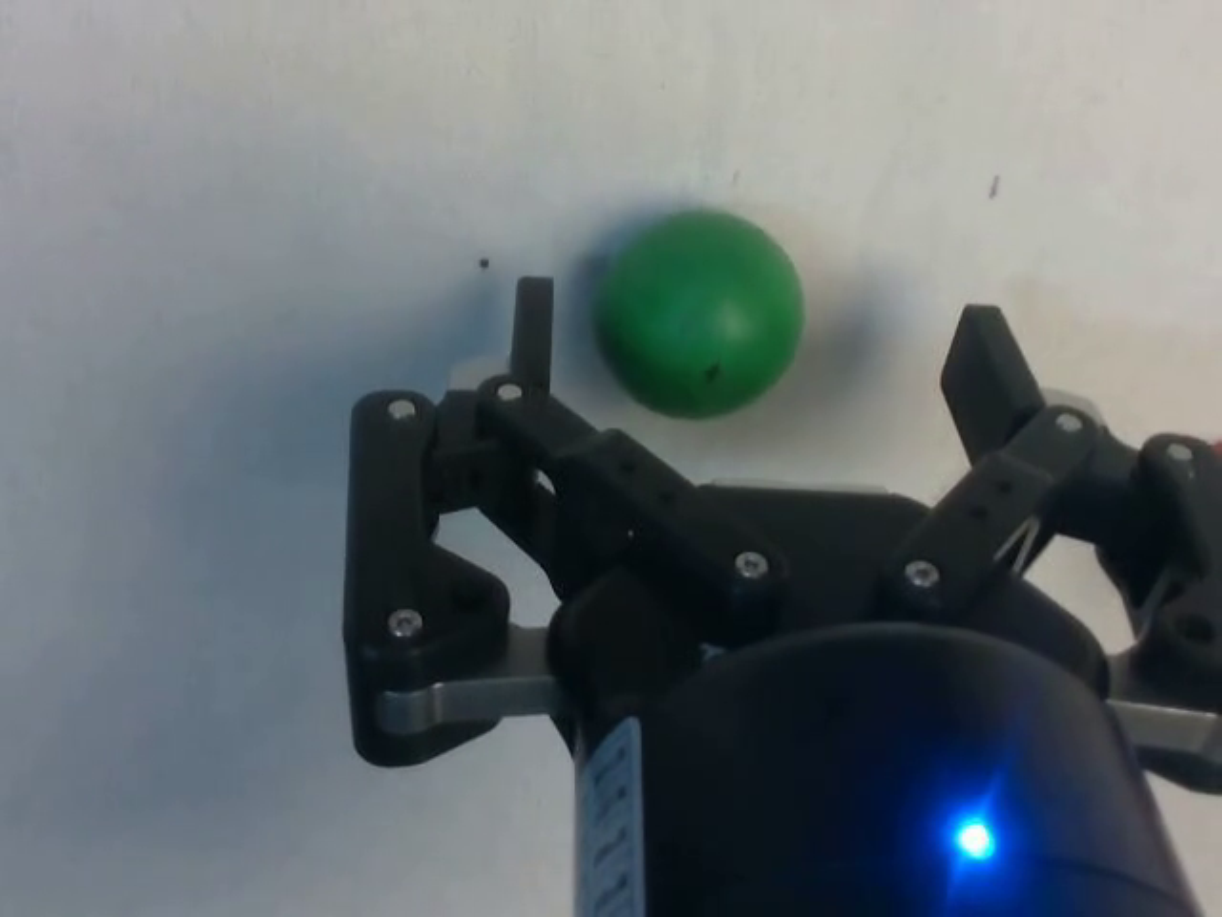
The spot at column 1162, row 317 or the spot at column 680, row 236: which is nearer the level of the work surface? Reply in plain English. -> The spot at column 1162, row 317 is lower.
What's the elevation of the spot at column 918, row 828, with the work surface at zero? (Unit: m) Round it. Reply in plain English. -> Its height is 0.18 metres.
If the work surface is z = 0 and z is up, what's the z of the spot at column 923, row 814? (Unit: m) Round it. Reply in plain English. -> It's 0.18 metres up.
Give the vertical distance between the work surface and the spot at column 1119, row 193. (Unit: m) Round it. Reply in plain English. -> Its height is 0.00 metres.
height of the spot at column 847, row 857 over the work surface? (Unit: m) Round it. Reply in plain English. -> It's 0.18 metres up.
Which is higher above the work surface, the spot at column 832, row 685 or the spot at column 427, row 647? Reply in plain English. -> It's the spot at column 832, row 685.
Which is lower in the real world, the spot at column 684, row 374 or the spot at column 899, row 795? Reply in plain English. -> The spot at column 684, row 374 is lower.
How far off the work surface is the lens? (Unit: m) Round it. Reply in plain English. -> The camera is at 0.24 metres.
